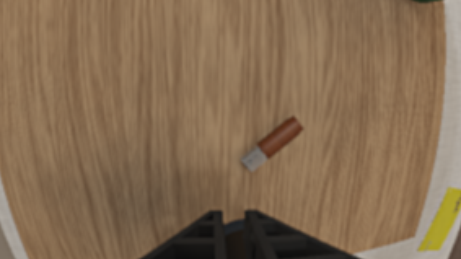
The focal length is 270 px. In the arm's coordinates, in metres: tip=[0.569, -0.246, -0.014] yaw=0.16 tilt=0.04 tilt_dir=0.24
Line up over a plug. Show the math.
Plug: pixel (272, 144)
Where the gripper would land: (218, 158)
Error right in the image ≈ 0.036 m
Error up in the image ≈ 0.013 m
Image right, in the arm's axes = (cos(yaw), sin(yaw)) = (cos(0.16), sin(0.16)) = (0.987, 0.159)
Image up, in the arm's axes = (-sin(yaw), cos(yaw)) = (-0.159, 0.987)
Move = error right × image right + error up × image up = 0.036 × (0.987, 0.159) + 0.013 × (-0.159, 0.987) = (0.033, 0.019) m
New position = tip + move = (0.569, -0.246) + (0.033, 0.019) = (0.602, -0.227) m
Length of the move = √(0.033² + 0.019²) = 0.038 m
Lined up already (within 0.02 m)? 0.038 ≥ 0.02, so no
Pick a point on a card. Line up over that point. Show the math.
Card: pixel (443, 219)
Where the gripper would land: (218, 158)
Error right in the image ≈ 0.270 m
Error up in the image ≈ -0.090 m
Image right, in the arm's axes = (cos(yaw), sin(yaw)) = (cos(0.16), sin(0.16)) = (0.987, 0.159)
Image up, in the arm's axes = (-sin(yaw), cos(yaw)) = (-0.159, 0.987)
Move = error right × image right + error up × image up = 0.270 × (0.987, 0.159) + (-0.090) × (-0.159, 0.987) = (0.281, -0.046) m
New position = tip + move = (0.569, -0.246) + (0.281, -0.046) = (0.850, -0.292) m
Length of the move = √(0.281² + (-0.046)²) = 0.285 m
Lined up already (within 0.02 m)? 0.285 ≥ 0.02, so no
